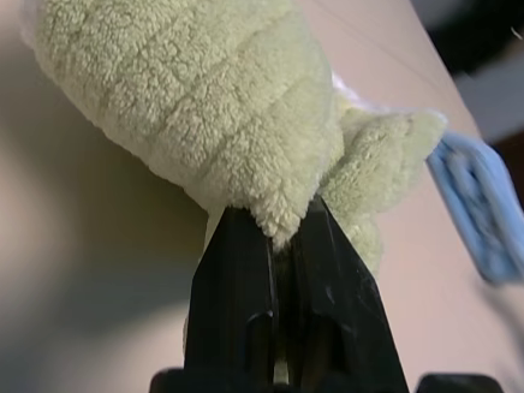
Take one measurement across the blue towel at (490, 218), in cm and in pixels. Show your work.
Real size ~ 15.9 cm
Edges: (450, 132), (521, 282)
Size in the image = sqrt((521 - 450)**2 + (282 - 132)**2) = 166 px
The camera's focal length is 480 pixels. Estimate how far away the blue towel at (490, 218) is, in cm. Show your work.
Distance from the camera = focal length * real size / size in the image = 480 * 15.9 / 166 = 46.0 cm
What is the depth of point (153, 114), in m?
0.100
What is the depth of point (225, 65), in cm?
10.1
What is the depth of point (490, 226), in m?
0.459
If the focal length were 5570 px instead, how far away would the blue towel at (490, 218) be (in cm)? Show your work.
Distance from the camera = focal length * real size / size in the image = 5570 * 15.9 / 166 = 533.5 cm
